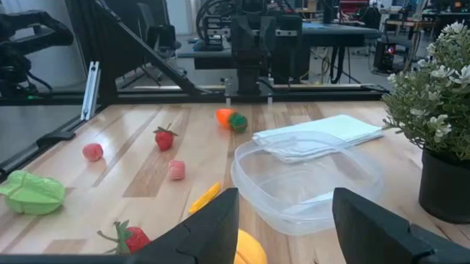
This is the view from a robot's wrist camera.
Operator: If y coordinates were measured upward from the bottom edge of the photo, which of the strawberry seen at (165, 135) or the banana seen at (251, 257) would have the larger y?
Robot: the strawberry
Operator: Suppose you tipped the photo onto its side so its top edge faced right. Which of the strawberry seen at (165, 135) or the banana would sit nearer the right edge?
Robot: the strawberry
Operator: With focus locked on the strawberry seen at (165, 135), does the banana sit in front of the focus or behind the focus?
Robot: in front of the focus
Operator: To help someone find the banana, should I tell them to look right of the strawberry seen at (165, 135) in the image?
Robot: yes
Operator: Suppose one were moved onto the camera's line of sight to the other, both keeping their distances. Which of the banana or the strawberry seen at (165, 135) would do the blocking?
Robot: the banana
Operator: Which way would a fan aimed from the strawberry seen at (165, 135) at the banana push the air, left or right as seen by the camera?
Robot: right
